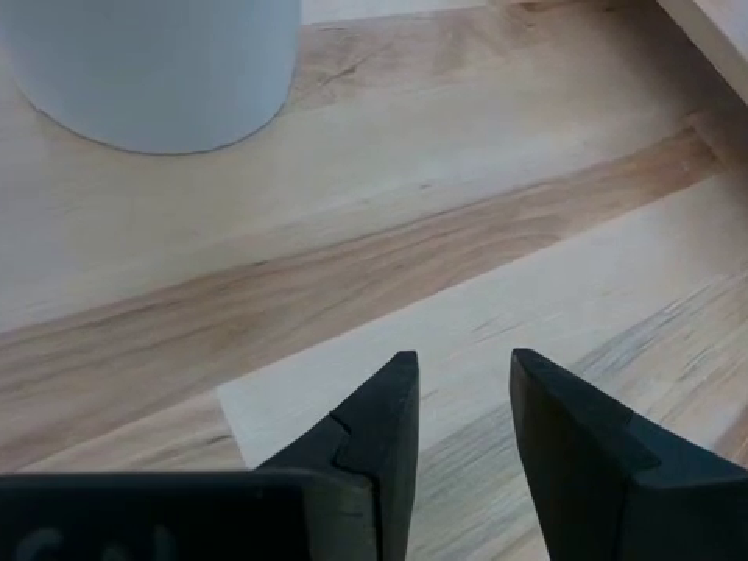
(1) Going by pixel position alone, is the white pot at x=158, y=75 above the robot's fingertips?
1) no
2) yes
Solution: 2) yes
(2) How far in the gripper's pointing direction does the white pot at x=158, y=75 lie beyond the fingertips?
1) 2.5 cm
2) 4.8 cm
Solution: 2) 4.8 cm
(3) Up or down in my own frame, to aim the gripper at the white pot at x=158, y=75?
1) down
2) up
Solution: 2) up
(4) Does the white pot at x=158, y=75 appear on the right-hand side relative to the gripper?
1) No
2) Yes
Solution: 1) No
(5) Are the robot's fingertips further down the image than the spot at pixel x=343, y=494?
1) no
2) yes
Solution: 1) no
